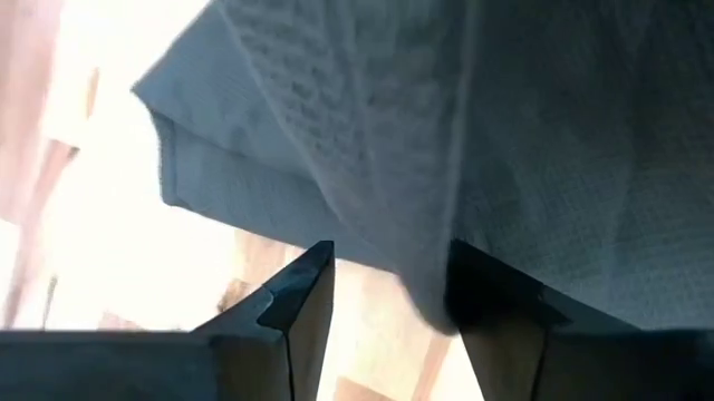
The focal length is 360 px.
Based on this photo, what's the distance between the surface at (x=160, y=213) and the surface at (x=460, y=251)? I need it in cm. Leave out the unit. 22.0
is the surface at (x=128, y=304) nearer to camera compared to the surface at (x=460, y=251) Nope.
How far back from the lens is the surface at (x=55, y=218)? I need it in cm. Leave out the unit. 27.5
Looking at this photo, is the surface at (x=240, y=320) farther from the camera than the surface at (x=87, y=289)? Nope.
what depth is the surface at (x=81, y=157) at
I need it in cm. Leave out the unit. 26.8
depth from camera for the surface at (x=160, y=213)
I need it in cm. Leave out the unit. 24.7
